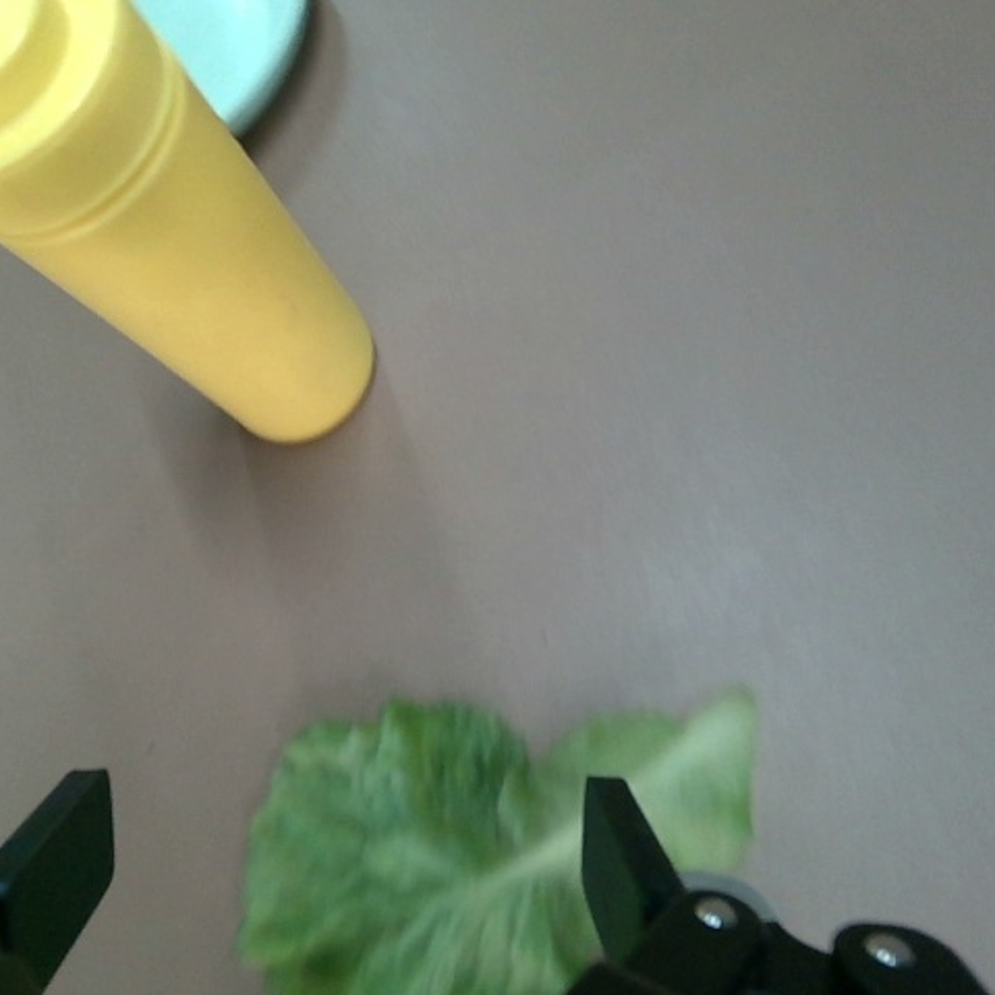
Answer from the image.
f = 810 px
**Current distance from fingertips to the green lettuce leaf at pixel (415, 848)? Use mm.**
About 88 millimetres

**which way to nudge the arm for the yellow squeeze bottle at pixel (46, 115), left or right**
Left

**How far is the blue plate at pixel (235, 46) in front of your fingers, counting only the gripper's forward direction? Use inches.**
About 9.7 inches

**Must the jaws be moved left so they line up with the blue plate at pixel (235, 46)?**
Yes

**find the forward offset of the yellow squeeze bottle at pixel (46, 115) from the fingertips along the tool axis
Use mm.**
About 17 millimetres

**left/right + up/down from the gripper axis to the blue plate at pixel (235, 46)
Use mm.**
70 millimetres to the left / 250 millimetres up

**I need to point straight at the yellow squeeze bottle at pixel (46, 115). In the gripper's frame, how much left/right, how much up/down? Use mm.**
64 millimetres to the left / 138 millimetres up

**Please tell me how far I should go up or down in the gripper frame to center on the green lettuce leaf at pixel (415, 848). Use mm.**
52 millimetres down

